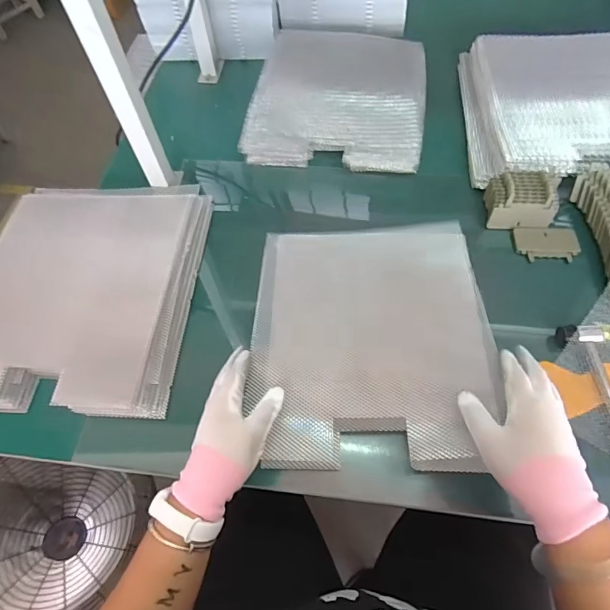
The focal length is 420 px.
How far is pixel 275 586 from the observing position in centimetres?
56.7

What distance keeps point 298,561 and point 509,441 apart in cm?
38.9

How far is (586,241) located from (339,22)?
2.098 ft

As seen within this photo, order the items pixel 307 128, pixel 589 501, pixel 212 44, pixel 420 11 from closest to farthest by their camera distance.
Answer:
pixel 589 501 → pixel 307 128 → pixel 212 44 → pixel 420 11

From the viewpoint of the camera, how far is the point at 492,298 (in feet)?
2.21

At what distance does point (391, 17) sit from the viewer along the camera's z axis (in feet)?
2.74

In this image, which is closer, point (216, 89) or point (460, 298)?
point (460, 298)

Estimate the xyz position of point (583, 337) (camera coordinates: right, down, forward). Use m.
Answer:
(0.344, 0.040, 0.516)

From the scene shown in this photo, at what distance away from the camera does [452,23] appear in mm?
1060

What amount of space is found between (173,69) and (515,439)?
0.90m

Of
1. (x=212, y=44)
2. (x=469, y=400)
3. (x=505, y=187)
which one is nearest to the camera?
(x=469, y=400)

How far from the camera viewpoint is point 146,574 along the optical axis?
358mm

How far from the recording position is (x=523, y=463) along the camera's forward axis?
35.6cm

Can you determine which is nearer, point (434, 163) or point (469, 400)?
point (469, 400)

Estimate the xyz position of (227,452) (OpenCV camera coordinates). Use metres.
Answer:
(-0.072, 0.139, 0.392)

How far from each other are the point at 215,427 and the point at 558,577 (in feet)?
1.04

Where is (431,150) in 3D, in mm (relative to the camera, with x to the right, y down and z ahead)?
(352, -431, 1162)

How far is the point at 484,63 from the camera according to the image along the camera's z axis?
28.91 inches

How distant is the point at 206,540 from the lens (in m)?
0.38

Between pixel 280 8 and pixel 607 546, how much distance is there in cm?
98.0

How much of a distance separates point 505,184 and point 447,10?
2.389ft

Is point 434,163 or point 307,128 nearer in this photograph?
point 307,128

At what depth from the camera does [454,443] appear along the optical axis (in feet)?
1.35
